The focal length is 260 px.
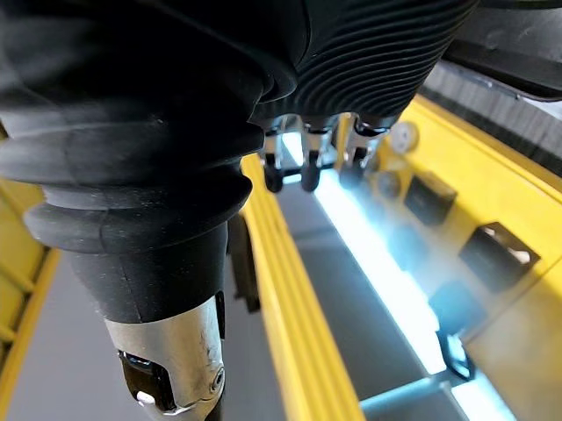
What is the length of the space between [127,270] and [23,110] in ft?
0.119

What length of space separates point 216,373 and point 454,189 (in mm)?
665

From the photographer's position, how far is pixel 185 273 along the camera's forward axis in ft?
0.219

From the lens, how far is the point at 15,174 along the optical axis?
0.169 ft

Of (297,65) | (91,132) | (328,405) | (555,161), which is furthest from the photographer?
(555,161)

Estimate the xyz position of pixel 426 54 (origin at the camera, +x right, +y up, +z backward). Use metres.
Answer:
(0.045, 0.049, -0.076)

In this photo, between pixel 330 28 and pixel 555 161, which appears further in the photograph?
pixel 555 161

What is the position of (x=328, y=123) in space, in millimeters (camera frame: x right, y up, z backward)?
(26, 46, -124)

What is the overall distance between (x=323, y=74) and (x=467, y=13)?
3.9 cm

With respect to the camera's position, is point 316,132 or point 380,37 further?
point 316,132

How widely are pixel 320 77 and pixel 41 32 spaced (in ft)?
0.227

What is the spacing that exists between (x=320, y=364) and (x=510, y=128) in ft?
2.378

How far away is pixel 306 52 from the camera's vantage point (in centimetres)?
6.8

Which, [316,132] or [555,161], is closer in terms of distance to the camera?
[316,132]

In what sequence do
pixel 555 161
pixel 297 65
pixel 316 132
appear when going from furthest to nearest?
pixel 555 161
pixel 316 132
pixel 297 65

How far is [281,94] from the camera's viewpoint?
0.072 metres

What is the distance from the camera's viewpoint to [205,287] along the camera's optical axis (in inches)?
2.87

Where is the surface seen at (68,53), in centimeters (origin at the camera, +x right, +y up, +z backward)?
(-3.1, 2.6, -4.0)

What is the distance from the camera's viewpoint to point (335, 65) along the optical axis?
79 mm

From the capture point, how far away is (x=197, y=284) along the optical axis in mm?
71

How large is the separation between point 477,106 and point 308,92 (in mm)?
853

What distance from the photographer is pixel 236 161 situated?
2.76 inches

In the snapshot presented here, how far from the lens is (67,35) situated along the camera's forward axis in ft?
0.124
